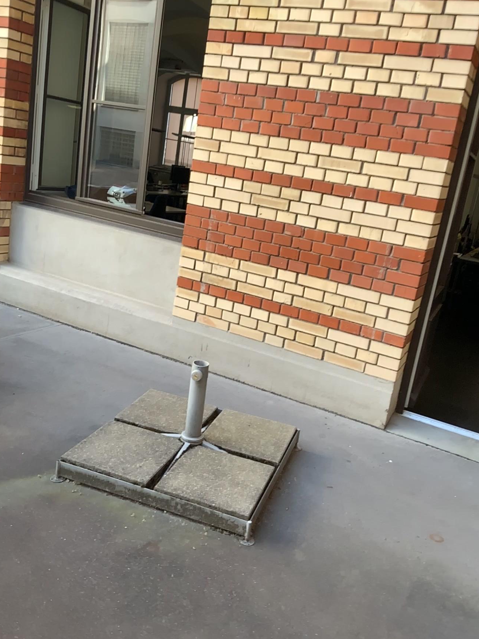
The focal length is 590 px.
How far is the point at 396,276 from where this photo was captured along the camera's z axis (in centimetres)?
331

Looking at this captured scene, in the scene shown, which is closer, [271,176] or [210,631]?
[210,631]

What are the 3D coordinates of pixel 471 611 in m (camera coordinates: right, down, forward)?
(0.82, 1.03, 2.09)

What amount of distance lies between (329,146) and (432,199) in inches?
25.6

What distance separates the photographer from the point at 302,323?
361 centimetres

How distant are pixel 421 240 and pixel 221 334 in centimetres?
140

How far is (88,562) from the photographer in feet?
6.73

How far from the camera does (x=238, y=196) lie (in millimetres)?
3678

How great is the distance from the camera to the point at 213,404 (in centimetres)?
352

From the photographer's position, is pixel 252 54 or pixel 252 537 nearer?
pixel 252 537

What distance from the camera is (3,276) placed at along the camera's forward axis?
15.1ft

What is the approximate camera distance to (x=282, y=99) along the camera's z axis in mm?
3438

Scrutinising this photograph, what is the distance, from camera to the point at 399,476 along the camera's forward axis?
2.95 metres

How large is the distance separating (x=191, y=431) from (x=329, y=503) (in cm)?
71

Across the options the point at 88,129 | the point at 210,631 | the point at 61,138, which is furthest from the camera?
the point at 61,138

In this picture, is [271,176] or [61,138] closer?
[271,176]

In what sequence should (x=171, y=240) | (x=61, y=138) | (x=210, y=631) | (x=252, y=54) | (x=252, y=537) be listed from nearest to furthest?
1. (x=210, y=631)
2. (x=252, y=537)
3. (x=252, y=54)
4. (x=171, y=240)
5. (x=61, y=138)

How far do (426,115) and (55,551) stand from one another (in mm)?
2678

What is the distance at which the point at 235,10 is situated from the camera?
348 centimetres

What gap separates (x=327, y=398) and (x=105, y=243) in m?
2.02

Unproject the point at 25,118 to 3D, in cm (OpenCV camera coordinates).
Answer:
(-167, -156, 459)

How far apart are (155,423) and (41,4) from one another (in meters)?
3.47

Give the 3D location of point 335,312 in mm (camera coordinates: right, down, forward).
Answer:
(569, -41, 3500)
